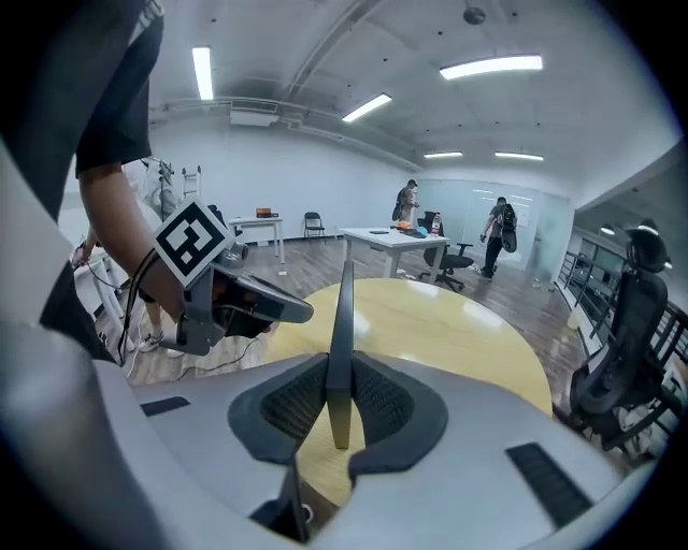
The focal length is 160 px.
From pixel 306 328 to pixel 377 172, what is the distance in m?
5.928

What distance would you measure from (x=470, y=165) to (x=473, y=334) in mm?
6458

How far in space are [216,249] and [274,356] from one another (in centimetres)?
21.9

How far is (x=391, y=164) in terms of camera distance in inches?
200.40

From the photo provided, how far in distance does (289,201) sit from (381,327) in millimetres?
4364

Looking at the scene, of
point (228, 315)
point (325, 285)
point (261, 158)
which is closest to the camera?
point (228, 315)

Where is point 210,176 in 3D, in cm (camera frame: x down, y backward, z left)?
(-218.3, -279.1, 296.9)

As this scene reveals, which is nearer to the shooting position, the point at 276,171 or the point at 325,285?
the point at 325,285

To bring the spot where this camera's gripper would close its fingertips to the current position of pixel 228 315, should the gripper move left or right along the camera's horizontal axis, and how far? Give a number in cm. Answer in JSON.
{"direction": "left", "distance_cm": 12.6}

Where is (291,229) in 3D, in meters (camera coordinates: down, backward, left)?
(-1.179, -4.253, 1.334)

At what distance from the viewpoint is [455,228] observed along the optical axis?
4933mm

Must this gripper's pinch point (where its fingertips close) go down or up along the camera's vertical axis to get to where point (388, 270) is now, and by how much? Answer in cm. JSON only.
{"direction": "up", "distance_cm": 6.9}

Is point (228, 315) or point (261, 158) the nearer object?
point (228, 315)

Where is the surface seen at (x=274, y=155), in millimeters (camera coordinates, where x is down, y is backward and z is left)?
(-2899, -3348, 1632)

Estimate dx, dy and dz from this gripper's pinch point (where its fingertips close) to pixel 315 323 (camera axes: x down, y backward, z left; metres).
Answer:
(0.062, -0.247, 0.050)

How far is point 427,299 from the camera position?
18.44 inches

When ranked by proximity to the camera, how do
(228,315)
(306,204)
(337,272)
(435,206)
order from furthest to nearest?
(435,206) → (306,204) → (337,272) → (228,315)

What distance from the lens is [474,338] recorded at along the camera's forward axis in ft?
0.992

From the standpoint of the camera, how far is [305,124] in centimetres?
304.6

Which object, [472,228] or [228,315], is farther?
[472,228]

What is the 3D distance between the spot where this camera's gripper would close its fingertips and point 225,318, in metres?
0.142

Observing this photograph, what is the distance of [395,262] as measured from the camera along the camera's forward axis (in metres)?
1.042

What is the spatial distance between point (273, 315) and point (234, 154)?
179.62 inches

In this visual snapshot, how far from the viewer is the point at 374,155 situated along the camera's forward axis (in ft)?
15.265

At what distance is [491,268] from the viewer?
2643mm

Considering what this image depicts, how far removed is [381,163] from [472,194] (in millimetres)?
3228

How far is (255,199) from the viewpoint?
3520 mm
